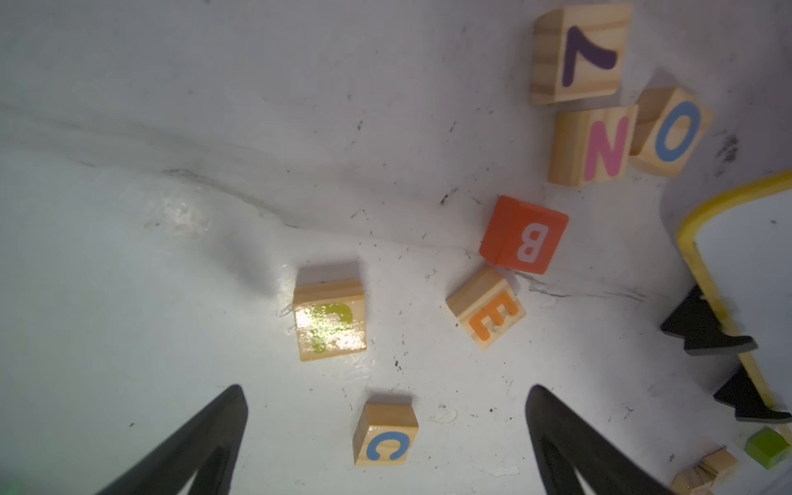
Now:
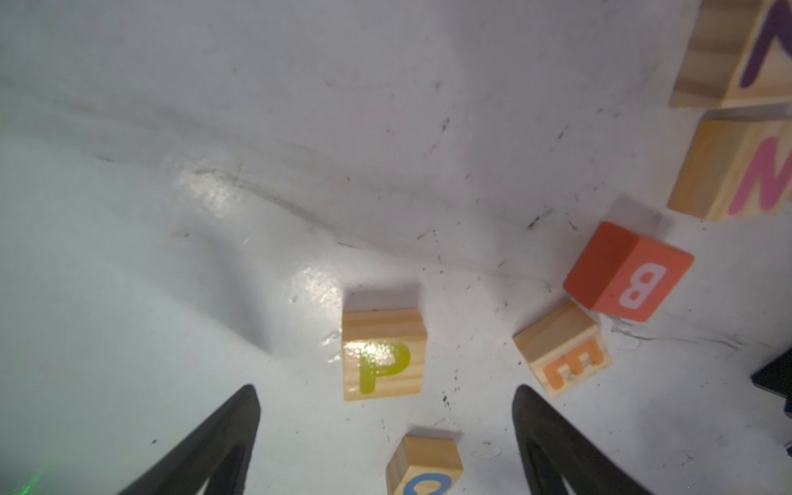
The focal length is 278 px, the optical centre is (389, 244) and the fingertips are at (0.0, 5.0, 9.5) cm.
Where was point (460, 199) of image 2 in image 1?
[381, 183]
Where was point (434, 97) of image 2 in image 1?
[348, 104]
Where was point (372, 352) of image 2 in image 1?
[320, 317]
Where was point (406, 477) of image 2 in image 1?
[368, 437]
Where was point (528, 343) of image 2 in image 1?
[456, 302]
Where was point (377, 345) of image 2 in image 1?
[324, 310]
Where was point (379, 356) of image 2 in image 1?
[327, 319]
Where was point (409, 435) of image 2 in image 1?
[369, 402]
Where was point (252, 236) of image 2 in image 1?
[212, 222]
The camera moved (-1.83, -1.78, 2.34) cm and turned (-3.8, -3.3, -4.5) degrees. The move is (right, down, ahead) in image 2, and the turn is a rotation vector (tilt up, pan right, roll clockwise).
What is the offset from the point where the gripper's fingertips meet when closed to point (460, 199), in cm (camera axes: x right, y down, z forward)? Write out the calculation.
Same point in image 1: (381, 183)
Lens distortion: small
Without the rotation = (381, 183) rotated by (3.8, 3.3, 4.5) degrees = (403, 164)
Parallax in x = 403 - 460 = -57 px
Pixels from centre = 403 - 389 = 14 px
Depth = (focal length * move right - pixels from centre * move ahead) / parallax = (278 * (-1.83) - 14 * 2.34) / (-57) = (-508.74 - 32.76) / (-57) = -541.5 / (-57) = 9.5 cm
Right of the camera = (x - centre x) * depth / focal length = (460 - 389) * 9.5 / 278 = 2.4 cm
Down from the camera = (y - centre y) * depth / focal length = (199 - 244) * 9.5 / 278 = -1.5 cm
Offset = (right, down, depth) - fingertips = (2.4, -1.5, 9.5) - (0.0, 5.0, 9.5) = (2.4, -6.5, 0.0) cm
If I closed now, would that point be between the fingertips? no
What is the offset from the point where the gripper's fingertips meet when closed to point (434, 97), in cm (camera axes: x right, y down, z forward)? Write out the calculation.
Same point in image 1: (348, 104)
Lens distortion: small
Without the rotation = (348, 104) rotated by (3.8, 3.3, 4.5) degrees = (375, 79)
Parallax in x = 375 - 434 = -59 px
Pixels from centre = 375 - 389 = -14 px
Depth = (focal length * move right - pixels from centre * move ahead) / parallax = (278 * (-1.83) - (-14) * 2.34) / (-59) = (-508.74 - (-32.76)) / (-59) = -475.98 / (-59) = 8.1 cm
Right of the camera: about 1.3 cm
Down from the camera: about -4.0 cm
Offset = (right, down, depth) - fingertips = (1.3, -4.0, 8.1) - (0.0, 5.0, 9.5) = (1.3, -9.0, -1.4) cm
If I closed now, would that point be between the fingertips? no
